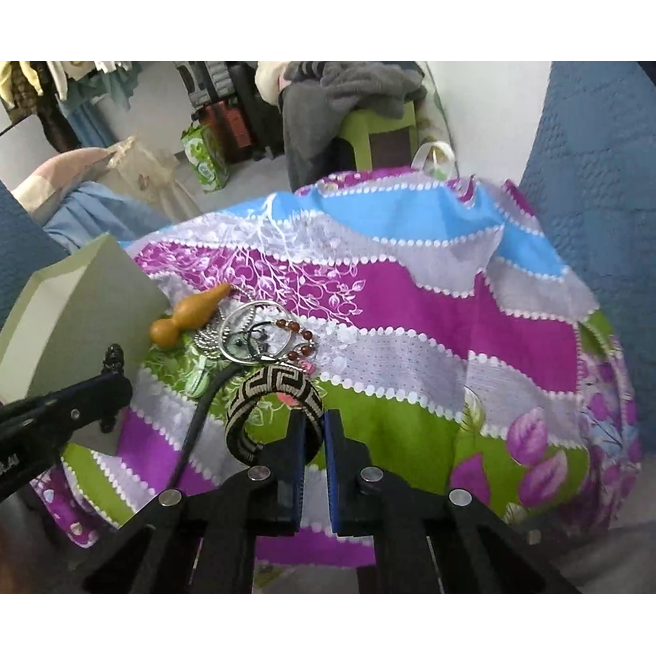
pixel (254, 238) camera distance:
292 millimetres.
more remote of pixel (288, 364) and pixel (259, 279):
Pixel (259, 279).
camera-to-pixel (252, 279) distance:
269 millimetres.
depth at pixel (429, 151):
463 millimetres.
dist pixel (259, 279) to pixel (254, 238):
55 millimetres.
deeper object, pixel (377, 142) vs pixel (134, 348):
Pixel (377, 142).
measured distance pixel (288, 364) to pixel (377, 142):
598 millimetres.
